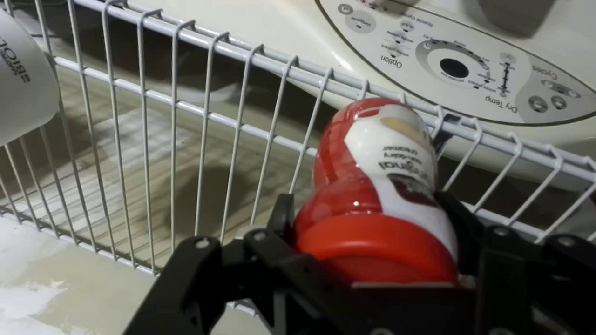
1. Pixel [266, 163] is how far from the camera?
255mm
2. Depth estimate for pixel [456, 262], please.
118mm
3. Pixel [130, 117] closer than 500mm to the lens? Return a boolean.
false
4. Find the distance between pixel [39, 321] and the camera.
353mm
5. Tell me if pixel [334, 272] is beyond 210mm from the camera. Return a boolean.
false
